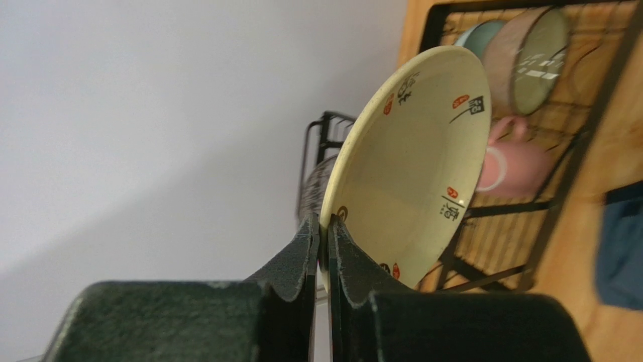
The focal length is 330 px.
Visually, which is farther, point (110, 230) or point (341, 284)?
point (110, 230)

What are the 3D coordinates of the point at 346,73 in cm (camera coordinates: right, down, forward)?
(4.1, -21.8, 64.1)

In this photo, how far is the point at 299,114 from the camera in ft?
2.01

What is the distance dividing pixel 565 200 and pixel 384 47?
1.428ft

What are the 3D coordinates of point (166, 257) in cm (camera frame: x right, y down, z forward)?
(-27.4, 12.6, 55.7)

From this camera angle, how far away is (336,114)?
474mm

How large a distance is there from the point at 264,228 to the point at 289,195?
8.1cm

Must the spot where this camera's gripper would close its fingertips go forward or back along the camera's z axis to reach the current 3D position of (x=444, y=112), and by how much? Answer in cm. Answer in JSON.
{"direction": "forward", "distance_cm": 3.1}

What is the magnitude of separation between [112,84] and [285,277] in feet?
1.63

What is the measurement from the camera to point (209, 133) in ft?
1.76

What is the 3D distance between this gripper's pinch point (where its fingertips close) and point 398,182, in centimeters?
6.0

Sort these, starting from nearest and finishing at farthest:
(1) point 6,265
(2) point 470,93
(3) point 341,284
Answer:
(3) point 341,284 → (2) point 470,93 → (1) point 6,265

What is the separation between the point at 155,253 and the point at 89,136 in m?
0.21

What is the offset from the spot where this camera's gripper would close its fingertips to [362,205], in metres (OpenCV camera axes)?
(0.020, -0.008, 0.023)

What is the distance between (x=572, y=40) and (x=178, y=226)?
0.65 meters

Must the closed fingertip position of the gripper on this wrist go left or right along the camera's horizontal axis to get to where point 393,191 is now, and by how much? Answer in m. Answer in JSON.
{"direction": "right", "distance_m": 0.039}

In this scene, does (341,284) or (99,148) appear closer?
(341,284)

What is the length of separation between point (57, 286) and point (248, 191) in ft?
1.04

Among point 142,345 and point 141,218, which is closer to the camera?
point 142,345

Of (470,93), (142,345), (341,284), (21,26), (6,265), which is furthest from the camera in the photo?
(6,265)

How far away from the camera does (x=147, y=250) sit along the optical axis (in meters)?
0.54

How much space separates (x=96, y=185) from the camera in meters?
0.47

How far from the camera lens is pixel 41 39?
40.0cm

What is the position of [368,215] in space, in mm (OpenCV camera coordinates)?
(23, 17, 179)

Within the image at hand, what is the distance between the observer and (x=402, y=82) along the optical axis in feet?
0.45

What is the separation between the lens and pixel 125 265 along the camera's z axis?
52.4 cm

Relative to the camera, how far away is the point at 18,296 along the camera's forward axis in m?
0.46
